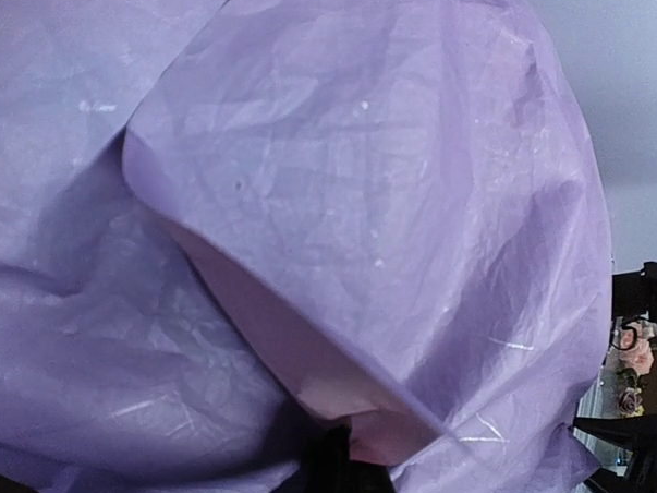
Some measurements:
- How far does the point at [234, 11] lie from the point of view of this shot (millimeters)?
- Roughly 100 mm.
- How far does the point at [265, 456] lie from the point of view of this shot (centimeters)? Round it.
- That's 8 cm.
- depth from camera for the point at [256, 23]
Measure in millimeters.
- Somewhere near 105 mm.
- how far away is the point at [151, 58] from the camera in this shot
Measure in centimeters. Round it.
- Approximately 8 cm.
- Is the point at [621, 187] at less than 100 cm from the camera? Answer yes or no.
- yes
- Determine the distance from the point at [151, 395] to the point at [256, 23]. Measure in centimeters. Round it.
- Around 11 cm.
